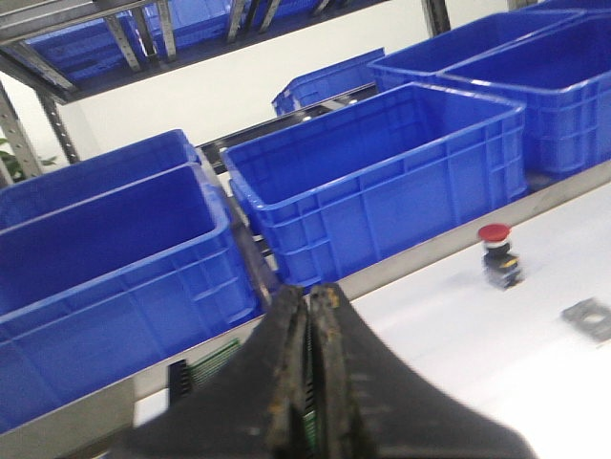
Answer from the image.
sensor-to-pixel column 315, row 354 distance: 107 mm.
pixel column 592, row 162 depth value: 770 mm.
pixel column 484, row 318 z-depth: 552 mm.
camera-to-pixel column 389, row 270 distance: 691 mm.
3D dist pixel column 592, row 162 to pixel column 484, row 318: 395 mm.
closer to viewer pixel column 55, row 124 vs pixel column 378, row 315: Pixel column 378, row 315.
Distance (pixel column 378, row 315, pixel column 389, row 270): 87 mm.
